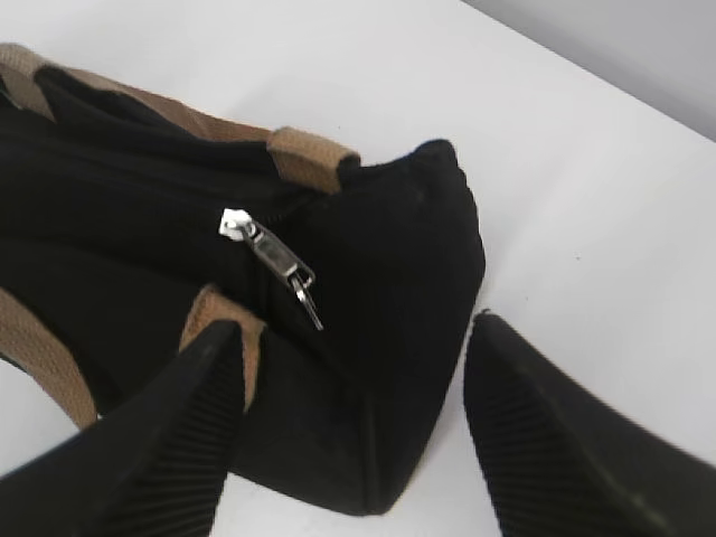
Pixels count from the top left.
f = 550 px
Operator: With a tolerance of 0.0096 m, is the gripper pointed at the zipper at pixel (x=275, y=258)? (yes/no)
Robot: no
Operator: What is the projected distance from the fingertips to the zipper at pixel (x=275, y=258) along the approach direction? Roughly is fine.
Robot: 5 cm in the pointing direction.
